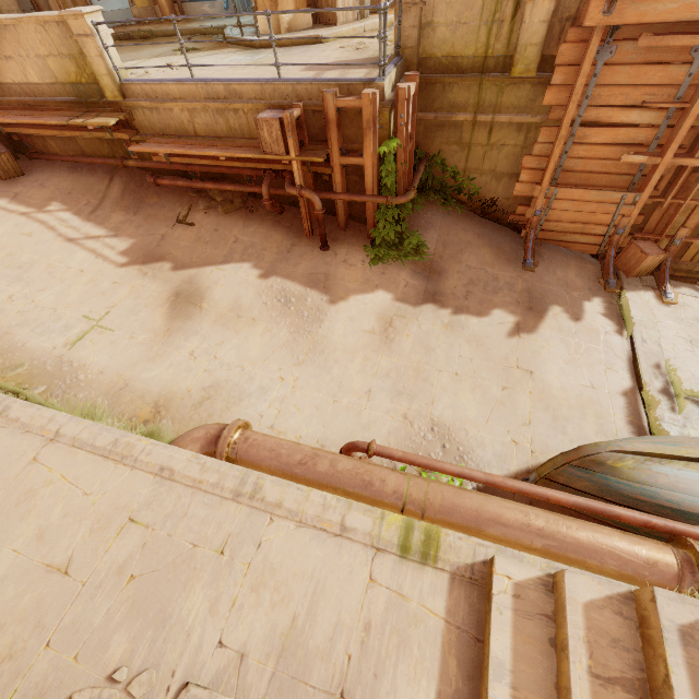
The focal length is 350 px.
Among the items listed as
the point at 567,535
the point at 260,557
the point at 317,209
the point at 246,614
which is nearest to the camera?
the point at 246,614

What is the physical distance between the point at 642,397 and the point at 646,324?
6.41ft

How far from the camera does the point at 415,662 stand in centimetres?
277

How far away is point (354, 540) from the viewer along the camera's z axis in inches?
132

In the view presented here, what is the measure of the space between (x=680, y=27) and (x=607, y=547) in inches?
327

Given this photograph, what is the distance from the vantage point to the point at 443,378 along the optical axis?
655 cm

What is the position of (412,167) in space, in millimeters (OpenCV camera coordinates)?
(1430, -4140, 7957)

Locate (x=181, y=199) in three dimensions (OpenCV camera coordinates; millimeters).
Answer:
(-4276, -3830, 8914)

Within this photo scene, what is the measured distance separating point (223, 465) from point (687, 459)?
5804mm

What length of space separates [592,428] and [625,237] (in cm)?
552

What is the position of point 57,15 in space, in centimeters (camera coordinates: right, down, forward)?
(-590, -674, 705)

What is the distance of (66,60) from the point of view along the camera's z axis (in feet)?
25.4

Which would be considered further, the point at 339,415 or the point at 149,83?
the point at 149,83

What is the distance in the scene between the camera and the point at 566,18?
6.32m

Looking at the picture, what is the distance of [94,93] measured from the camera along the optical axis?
8125 mm

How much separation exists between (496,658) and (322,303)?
6138mm

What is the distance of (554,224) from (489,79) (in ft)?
11.7

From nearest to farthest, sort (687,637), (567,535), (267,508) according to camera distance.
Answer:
(687,637)
(267,508)
(567,535)

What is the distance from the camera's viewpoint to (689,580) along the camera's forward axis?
11.6 ft

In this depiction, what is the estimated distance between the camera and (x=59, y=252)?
8.07 meters

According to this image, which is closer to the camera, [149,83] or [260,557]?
[260,557]

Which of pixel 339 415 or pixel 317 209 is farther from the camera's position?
pixel 317 209

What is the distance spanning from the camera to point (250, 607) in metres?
3.08
